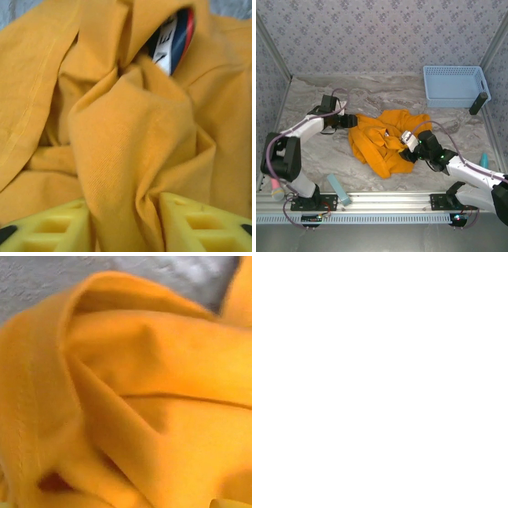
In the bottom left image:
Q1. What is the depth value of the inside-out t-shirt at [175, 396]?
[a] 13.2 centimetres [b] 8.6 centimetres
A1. a

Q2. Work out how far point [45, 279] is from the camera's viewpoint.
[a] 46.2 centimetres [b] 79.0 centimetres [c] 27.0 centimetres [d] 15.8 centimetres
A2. d

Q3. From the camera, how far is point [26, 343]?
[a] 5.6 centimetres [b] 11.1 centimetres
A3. b

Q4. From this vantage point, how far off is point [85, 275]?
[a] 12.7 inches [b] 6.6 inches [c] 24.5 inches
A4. b

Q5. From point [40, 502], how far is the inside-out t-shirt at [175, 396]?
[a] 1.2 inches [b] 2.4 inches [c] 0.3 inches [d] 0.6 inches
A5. b

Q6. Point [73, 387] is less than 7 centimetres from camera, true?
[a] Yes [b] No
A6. b

